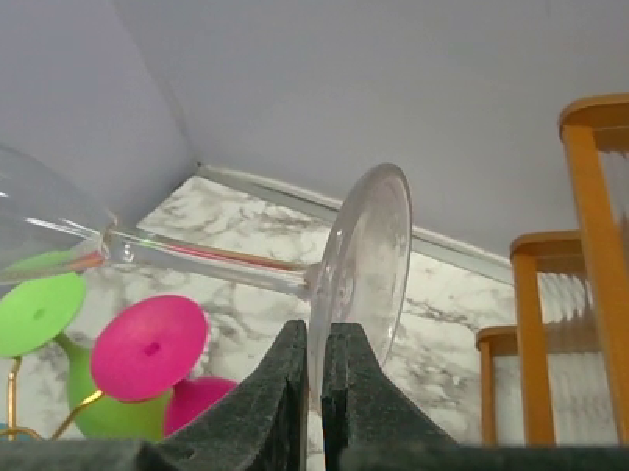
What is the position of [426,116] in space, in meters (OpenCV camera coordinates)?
(0.127, -0.134, 0.689)

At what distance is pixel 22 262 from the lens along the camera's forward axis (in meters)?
0.191

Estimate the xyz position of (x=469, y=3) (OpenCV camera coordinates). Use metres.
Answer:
(0.141, -0.211, 0.559)

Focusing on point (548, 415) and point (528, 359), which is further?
point (528, 359)

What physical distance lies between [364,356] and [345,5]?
600 mm

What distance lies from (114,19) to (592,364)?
0.806 m

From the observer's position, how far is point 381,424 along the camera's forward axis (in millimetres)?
84

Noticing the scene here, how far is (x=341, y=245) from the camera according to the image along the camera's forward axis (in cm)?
15.8

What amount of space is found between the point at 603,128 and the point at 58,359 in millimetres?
724

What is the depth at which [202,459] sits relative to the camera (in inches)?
2.78

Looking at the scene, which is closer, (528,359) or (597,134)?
(597,134)

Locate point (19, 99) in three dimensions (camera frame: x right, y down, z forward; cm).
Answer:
(-40.1, -18.6, 86.4)

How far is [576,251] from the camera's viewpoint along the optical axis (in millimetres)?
529

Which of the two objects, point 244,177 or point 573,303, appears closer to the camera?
point 573,303

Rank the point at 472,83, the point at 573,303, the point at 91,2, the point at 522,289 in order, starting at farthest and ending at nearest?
the point at 91,2
the point at 472,83
the point at 573,303
the point at 522,289

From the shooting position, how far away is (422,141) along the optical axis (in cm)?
72.1

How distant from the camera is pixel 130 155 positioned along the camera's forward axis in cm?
102.0

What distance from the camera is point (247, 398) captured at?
9.6 cm

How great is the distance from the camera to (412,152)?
0.746 metres

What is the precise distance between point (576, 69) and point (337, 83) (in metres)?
0.299

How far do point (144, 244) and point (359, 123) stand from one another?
1.994ft

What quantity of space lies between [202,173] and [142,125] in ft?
0.408

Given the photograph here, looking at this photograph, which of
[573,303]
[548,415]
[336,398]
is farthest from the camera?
[573,303]
